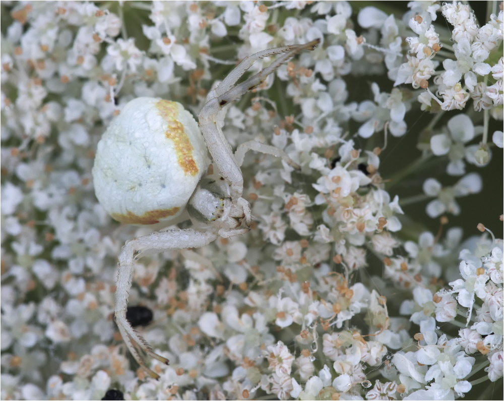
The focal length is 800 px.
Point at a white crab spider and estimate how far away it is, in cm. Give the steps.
Location: (173, 176)
Edge pixels: (115, 320), (251, 55)
Span in pixels = √((251 − 115)² + (320 − 55)²) = 298 px
Real span ≈ 1.7 cm
Distance from the camera = focal length × real span ÷ span in pixels = 800 × 1.7 ÷ 298 = 4.6 cm
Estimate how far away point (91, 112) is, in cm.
5.1
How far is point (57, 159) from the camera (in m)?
0.055
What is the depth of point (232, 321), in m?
0.047
